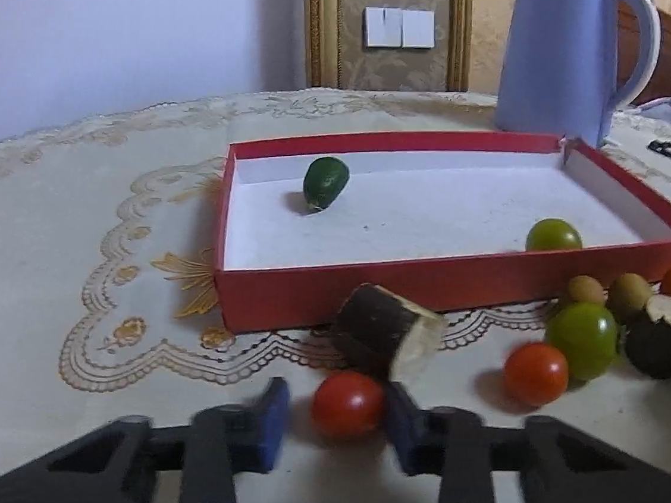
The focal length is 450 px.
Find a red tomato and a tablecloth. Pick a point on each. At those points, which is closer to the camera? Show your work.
Red tomato: pixel (348, 404), depth ~ 15.1 cm
Tablecloth: pixel (23, 263), depth ~ 26.0 cm
Depths: 15.1 < 26.0
Closer: red tomato
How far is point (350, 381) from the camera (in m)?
0.16
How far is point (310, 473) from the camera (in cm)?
14.7
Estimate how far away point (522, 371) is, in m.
0.17
